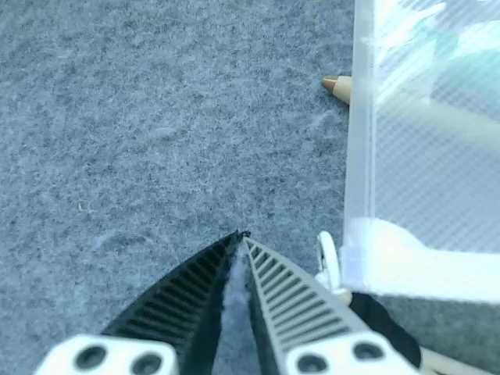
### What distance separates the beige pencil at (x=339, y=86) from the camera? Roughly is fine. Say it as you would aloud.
thirteen centimetres

